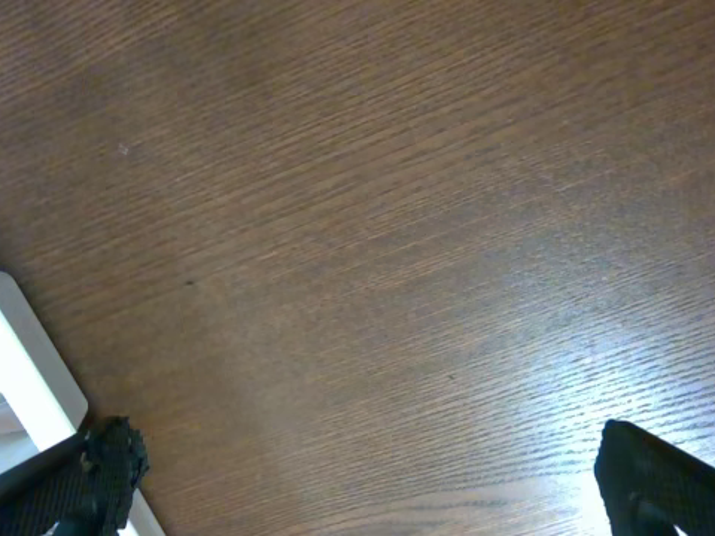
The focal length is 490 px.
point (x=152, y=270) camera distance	23.0 cm
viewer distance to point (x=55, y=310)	23.7 cm
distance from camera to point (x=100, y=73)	20.9 cm
